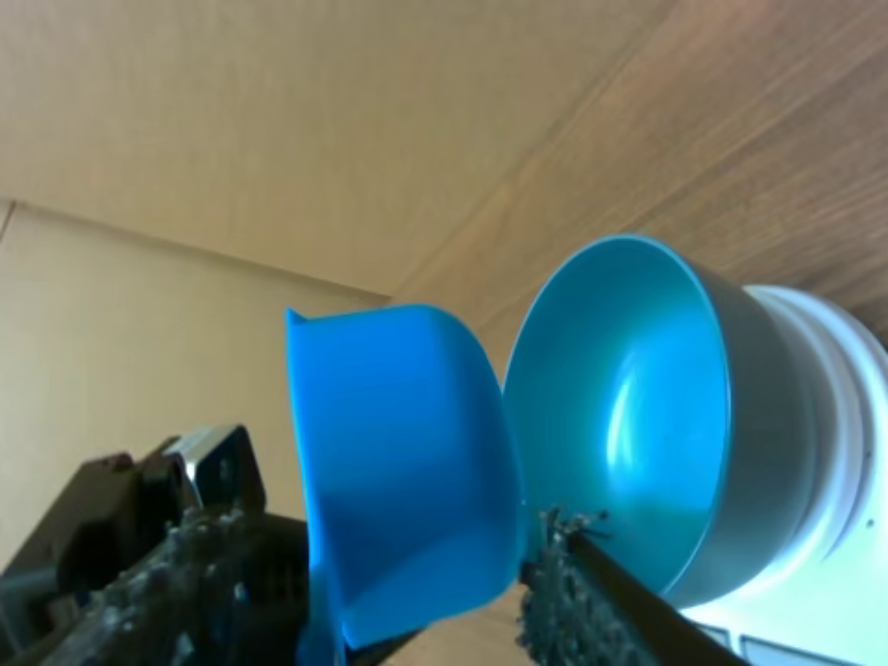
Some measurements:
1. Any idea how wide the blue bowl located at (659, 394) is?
15.8cm
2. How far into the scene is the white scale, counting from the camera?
22.5cm
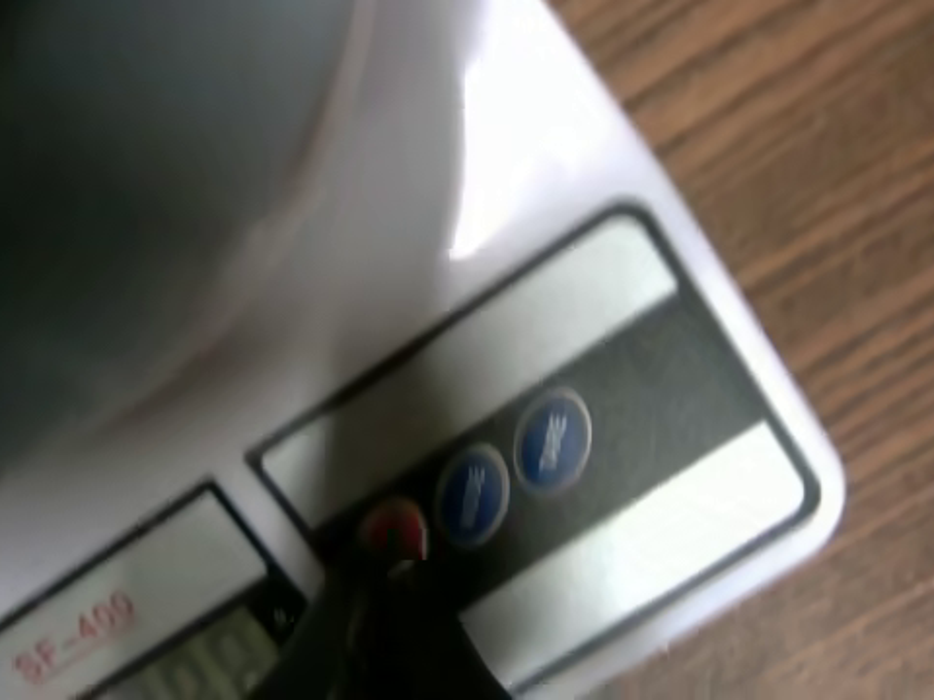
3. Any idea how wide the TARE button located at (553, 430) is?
1.1cm
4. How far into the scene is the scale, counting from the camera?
9.2cm
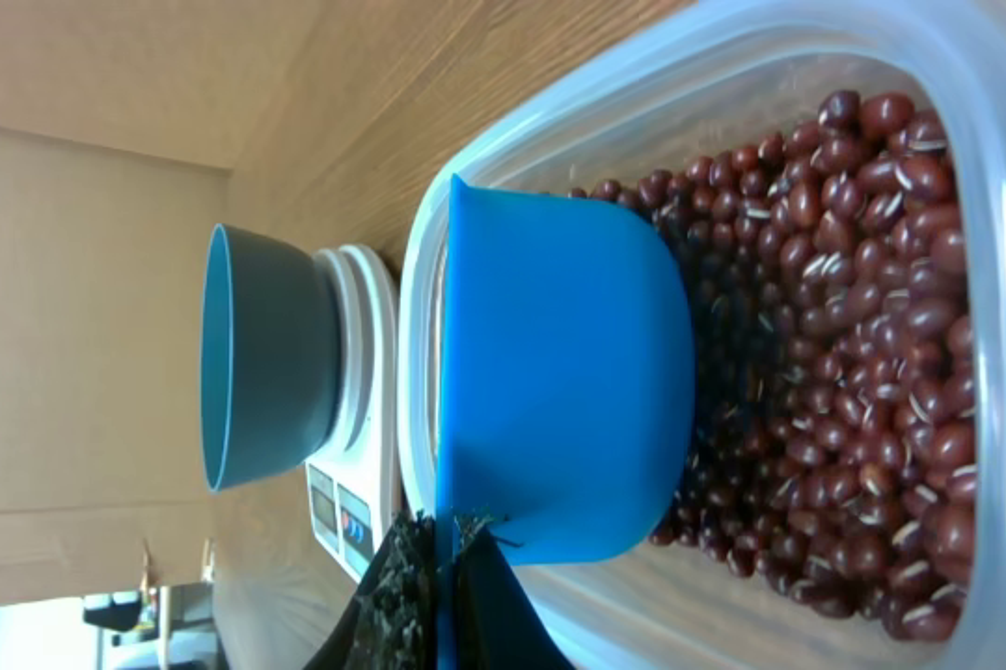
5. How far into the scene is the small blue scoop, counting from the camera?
10.6cm
